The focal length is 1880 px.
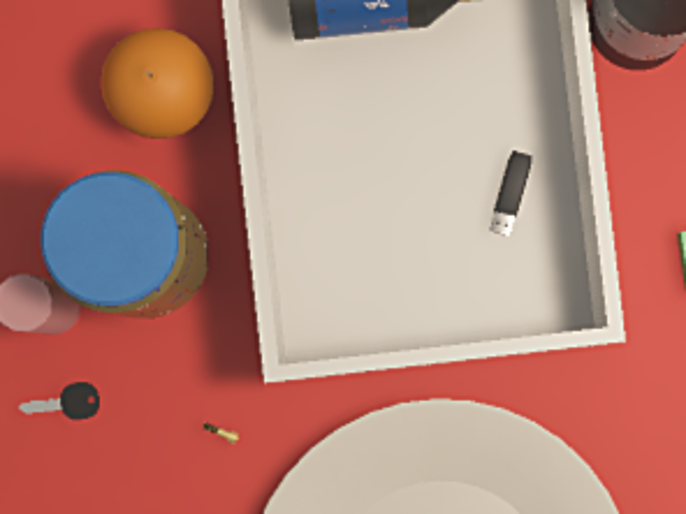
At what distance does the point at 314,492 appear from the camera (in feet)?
3.588

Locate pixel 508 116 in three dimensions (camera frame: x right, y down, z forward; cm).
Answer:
(9.8, -8.3, 111.5)

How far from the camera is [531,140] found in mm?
1114

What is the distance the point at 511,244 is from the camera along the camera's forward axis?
1.110m

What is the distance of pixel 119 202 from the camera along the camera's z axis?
981mm

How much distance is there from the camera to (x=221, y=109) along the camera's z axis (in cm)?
112.3

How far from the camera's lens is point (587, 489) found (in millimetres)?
1086

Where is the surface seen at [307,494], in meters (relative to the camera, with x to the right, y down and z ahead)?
(-0.021, 0.137, 1.093)

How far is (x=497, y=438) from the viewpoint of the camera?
42.99 inches

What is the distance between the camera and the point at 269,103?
112.0 cm

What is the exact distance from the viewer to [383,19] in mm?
1079
